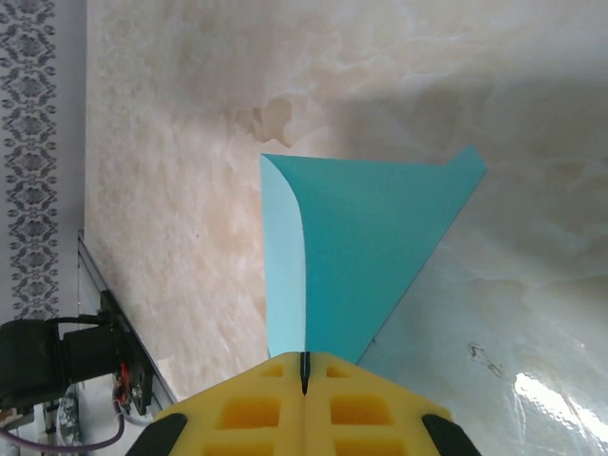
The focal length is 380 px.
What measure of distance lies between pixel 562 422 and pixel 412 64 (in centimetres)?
13.5

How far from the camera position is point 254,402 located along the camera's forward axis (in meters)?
0.071

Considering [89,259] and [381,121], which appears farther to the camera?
[89,259]

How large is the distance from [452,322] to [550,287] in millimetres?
37

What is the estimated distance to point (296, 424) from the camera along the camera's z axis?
0.202ft

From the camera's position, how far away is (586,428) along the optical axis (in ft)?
0.362

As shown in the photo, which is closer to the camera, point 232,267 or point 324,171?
point 324,171

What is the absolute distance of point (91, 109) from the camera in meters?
0.562

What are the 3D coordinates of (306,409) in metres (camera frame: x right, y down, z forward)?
(0.000, 0.031, 0.066)

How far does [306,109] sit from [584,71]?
0.122 m

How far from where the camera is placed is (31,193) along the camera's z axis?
2.057 feet

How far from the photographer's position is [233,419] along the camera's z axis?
0.235 ft

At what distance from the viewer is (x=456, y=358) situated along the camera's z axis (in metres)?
0.140

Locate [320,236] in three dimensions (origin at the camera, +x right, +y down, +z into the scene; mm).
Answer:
(5, 1, 117)

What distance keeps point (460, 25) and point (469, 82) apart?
0.021 meters

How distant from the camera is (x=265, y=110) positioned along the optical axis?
22.4 centimetres

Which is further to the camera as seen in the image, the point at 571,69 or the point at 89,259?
the point at 89,259
